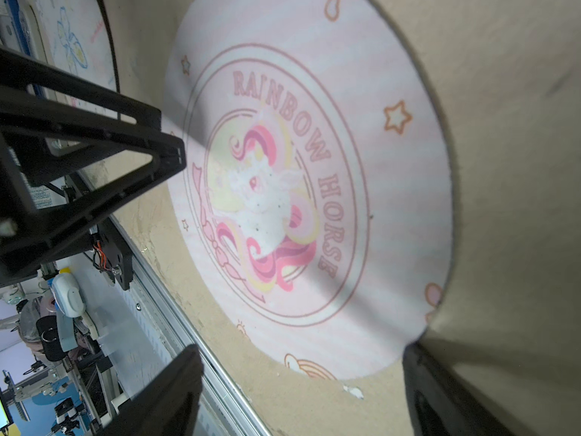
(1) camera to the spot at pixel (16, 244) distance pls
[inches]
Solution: 4.0
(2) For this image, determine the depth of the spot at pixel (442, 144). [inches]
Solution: 2.8
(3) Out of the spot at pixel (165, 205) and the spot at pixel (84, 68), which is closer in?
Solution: spot at pixel (165, 205)
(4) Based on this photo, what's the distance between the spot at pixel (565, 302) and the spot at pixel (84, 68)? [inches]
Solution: 13.5
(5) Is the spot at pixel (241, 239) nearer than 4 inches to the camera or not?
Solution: No
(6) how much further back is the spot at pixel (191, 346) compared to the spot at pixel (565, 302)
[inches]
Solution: 1.3
